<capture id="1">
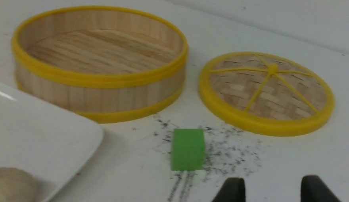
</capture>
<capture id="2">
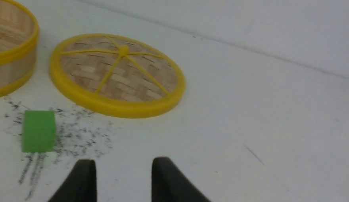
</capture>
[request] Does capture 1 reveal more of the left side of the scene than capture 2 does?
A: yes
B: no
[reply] A
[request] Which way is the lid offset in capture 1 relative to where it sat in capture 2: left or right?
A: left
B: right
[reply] B
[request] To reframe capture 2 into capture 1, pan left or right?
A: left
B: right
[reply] A
